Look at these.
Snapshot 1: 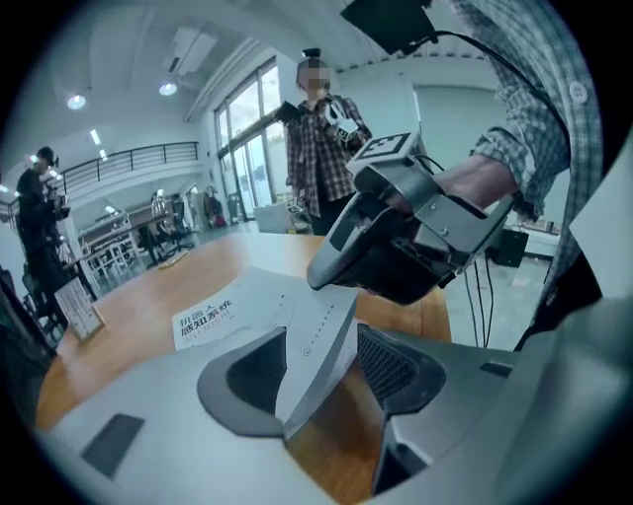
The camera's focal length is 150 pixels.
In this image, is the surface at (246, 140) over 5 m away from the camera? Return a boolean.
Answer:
False
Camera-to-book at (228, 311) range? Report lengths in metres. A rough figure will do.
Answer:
~0.2 m
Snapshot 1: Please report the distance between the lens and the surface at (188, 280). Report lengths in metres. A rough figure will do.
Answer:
~0.3 m
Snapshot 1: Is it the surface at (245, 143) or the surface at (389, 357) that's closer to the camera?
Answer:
The surface at (389, 357)
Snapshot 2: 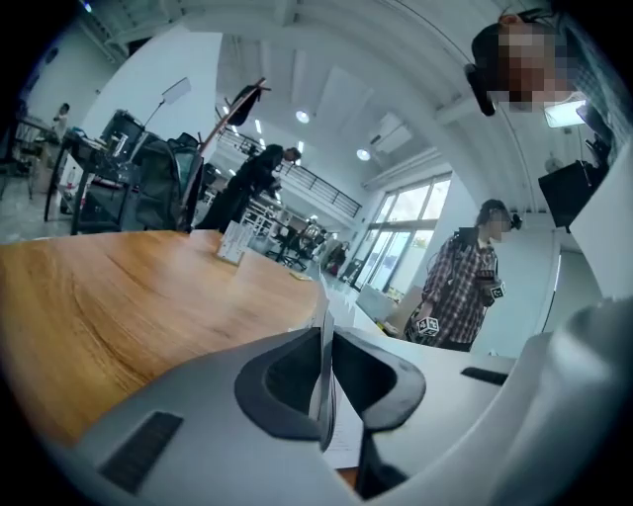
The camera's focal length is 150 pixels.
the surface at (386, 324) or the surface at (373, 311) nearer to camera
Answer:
The surface at (386, 324)
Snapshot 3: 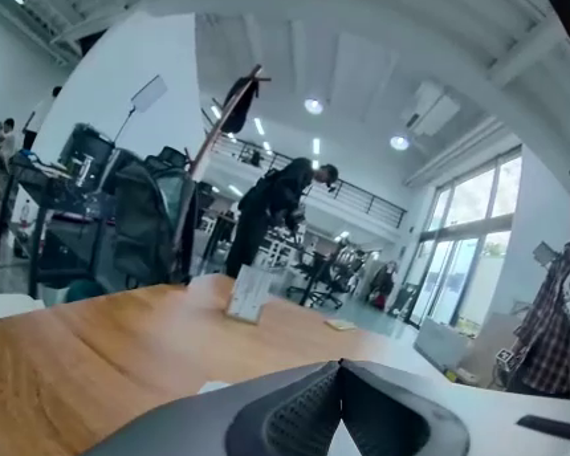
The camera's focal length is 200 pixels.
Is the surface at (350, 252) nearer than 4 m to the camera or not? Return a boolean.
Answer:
True
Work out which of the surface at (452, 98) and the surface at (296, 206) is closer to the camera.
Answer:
The surface at (296, 206)
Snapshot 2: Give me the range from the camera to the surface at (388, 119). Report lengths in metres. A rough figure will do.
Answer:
~3.2 m
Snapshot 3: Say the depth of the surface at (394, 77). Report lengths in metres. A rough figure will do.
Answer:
~3.4 m
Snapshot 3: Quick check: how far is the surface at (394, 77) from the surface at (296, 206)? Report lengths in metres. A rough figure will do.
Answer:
~4.0 m
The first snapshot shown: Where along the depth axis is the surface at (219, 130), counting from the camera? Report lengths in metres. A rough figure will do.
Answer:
~3.3 m
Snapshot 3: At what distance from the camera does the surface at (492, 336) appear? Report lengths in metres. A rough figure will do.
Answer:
~1.4 m
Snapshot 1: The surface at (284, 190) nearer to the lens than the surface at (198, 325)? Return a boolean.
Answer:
False
